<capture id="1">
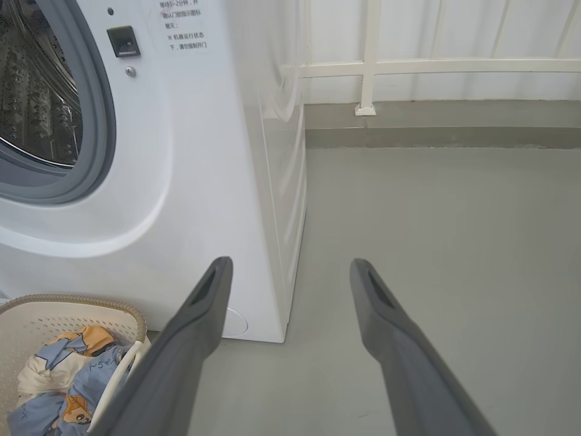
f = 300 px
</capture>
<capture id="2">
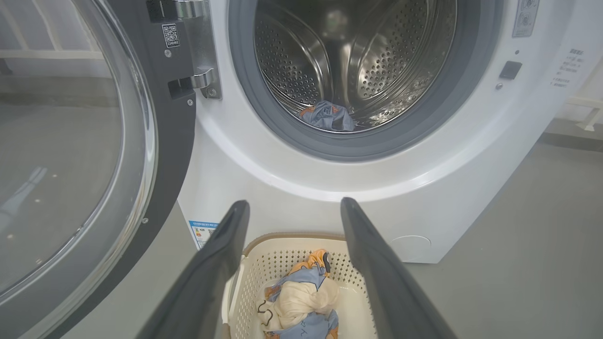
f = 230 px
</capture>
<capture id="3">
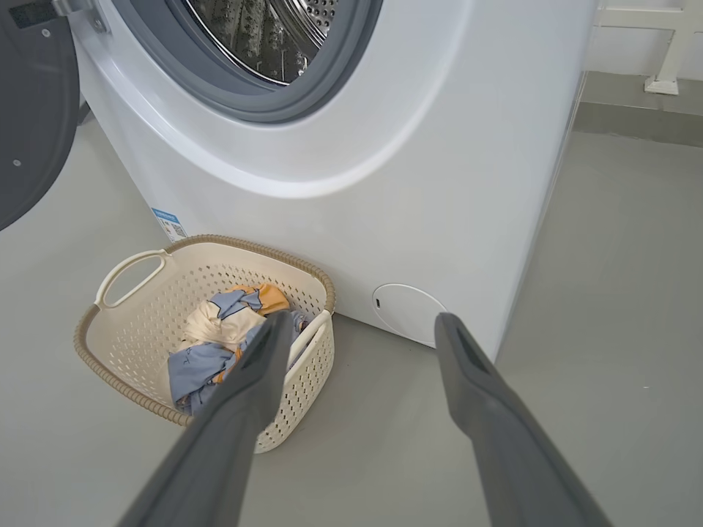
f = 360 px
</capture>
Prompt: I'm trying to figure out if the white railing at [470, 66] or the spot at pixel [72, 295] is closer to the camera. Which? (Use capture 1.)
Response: The spot at pixel [72, 295].

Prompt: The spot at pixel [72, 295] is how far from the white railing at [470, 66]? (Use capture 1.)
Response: 118.5 cm.

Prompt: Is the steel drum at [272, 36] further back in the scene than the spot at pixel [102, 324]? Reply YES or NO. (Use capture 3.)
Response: YES.

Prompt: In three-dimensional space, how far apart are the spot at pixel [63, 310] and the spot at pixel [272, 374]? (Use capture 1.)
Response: 35.4 cm.

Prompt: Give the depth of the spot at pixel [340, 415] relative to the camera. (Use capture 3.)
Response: 46.0 cm.

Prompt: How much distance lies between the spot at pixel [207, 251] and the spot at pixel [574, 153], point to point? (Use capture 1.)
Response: 109.9 cm.

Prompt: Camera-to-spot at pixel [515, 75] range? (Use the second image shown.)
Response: 27.2 cm.

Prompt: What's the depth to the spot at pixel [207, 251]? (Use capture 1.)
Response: 36.7 cm.

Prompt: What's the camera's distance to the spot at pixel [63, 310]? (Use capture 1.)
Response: 46.6 cm.

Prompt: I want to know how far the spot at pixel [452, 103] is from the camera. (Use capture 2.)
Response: 30.0 cm.

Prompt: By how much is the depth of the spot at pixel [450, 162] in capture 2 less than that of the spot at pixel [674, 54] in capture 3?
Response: 42.2 cm.

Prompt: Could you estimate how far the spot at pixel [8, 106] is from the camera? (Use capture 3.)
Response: 36.9 cm.

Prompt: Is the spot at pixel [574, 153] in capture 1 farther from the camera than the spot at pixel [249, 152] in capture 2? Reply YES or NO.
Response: YES.

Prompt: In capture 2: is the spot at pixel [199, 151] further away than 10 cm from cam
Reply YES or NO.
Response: YES.

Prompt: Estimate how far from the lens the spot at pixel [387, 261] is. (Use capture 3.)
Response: 40.4 cm.

